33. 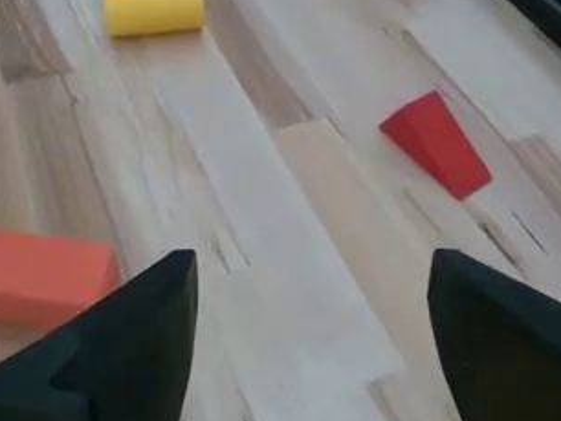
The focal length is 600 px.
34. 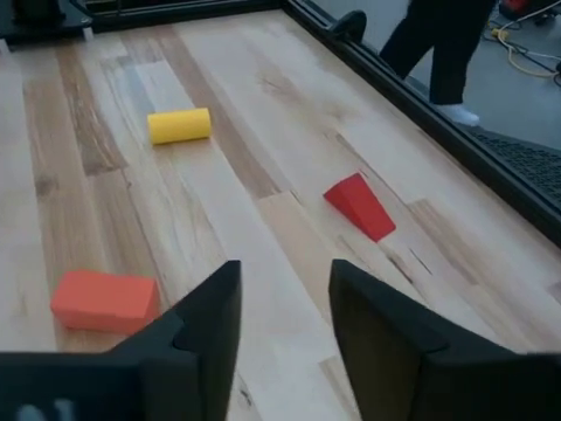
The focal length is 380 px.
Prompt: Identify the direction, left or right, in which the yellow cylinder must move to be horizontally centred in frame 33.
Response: Right.

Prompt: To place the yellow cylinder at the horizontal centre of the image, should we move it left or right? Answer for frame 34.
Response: Right.

